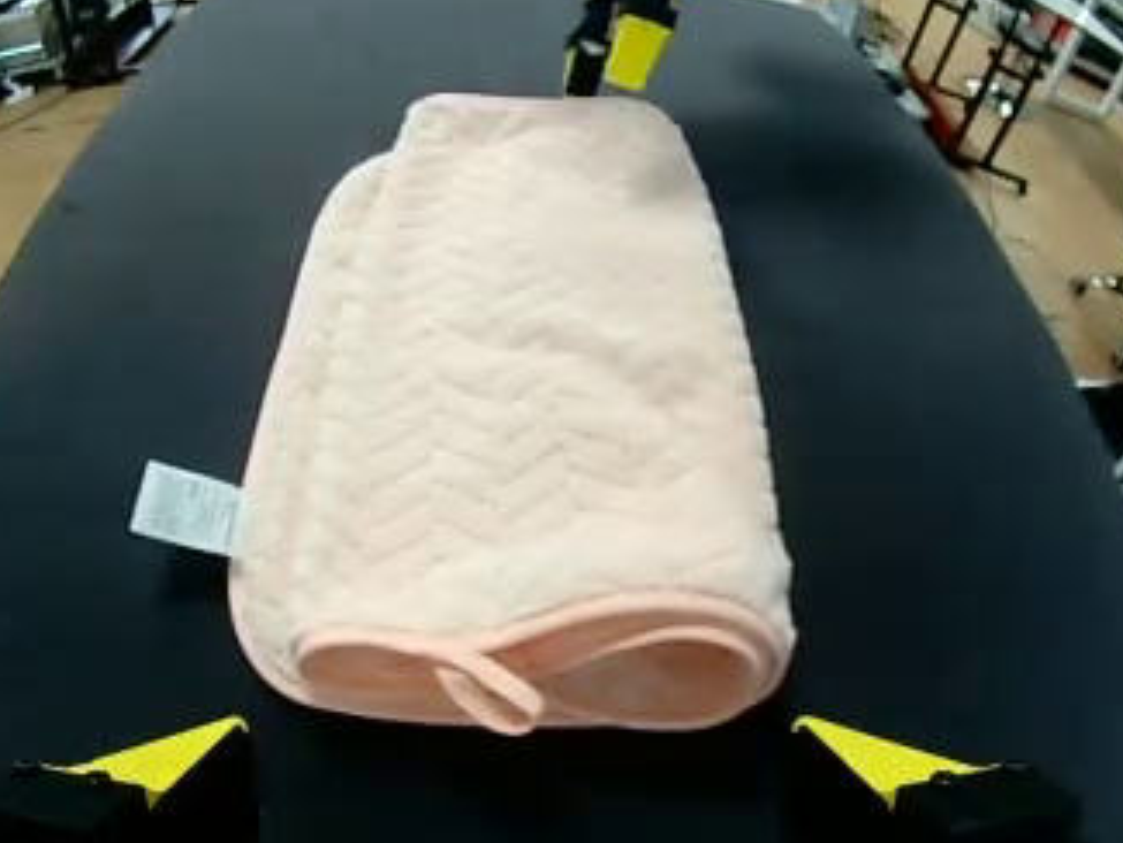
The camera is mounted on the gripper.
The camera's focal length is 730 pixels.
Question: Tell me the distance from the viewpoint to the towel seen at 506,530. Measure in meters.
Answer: about 0.240 m

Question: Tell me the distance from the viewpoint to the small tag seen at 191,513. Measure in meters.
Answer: about 0.269 m

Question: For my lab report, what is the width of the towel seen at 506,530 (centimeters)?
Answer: about 21.2 cm

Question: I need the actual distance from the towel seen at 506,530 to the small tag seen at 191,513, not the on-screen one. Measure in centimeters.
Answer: about 12.7 cm

